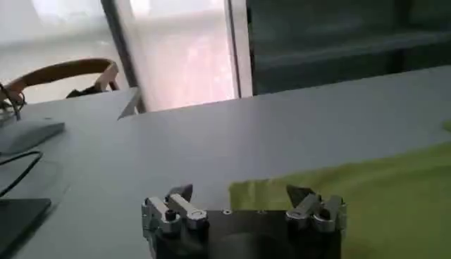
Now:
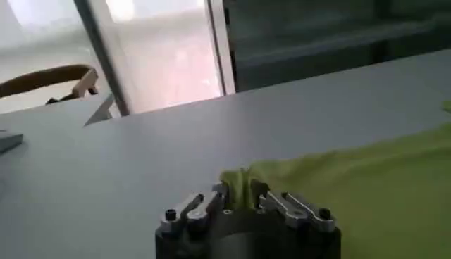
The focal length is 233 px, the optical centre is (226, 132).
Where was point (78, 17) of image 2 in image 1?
[102, 14]
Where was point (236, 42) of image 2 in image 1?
[256, 42]
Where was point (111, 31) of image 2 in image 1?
[132, 28]
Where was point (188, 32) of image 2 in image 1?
[206, 31]
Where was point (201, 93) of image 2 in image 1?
[215, 92]
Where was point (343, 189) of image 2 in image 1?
[361, 187]
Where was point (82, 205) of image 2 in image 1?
[127, 188]
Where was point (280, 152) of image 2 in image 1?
[303, 152]
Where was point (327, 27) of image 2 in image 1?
[345, 33]
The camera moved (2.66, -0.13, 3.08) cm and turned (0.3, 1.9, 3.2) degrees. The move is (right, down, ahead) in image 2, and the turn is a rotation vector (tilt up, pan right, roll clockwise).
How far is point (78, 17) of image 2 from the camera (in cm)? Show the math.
Match in image 1: (102, 14)
Lens distortion: small
Corrected for the turn = (102, 14) rotated by (-0.3, -1.9, -3.2) degrees = (86, 21)
Parallax in x = 86 - 78 = 8 px, too small to triangulate
Depth ≈ 133.6 cm
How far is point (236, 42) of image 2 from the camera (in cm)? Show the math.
Match in image 1: (256, 42)
Lens distortion: small
Corrected for the turn = (256, 42) rotated by (-0.3, -1.9, -3.2) degrees = (243, 42)
Parallax in x = 243 - 236 = 7 px, too small to triangulate
Depth ≈ 109.7 cm
